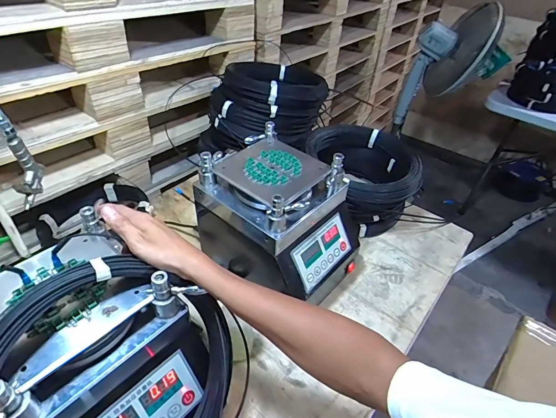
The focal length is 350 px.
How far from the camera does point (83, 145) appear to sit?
102.0 centimetres

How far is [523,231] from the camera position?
2.151 meters

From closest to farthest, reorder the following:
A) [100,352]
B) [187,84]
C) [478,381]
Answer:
[100,352]
[187,84]
[478,381]

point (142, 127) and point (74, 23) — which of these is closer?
point (74, 23)

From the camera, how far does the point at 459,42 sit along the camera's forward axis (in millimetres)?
1473

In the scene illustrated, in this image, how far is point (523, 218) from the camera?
2.262 metres

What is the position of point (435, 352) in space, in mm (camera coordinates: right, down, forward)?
(696, 632, 1529)

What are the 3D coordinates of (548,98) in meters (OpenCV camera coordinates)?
(1.433, -0.584, 1.835)

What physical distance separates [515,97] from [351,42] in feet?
2.998

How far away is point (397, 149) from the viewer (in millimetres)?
959

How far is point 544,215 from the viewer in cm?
227.5

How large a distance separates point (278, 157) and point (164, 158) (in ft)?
1.816

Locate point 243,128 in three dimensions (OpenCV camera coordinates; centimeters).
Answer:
(-9.6, -22.0, 95.0)

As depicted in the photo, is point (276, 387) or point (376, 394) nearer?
point (376, 394)

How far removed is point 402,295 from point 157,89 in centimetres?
89.4

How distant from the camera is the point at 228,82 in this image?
940mm

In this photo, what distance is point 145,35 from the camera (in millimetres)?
1034

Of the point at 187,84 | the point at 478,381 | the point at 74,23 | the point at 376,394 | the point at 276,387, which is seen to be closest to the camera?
the point at 376,394

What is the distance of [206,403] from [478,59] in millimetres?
1481

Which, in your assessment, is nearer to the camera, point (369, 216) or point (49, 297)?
point (49, 297)

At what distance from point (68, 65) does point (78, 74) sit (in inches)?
0.94

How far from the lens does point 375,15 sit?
1725 millimetres

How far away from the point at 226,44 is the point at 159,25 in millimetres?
204
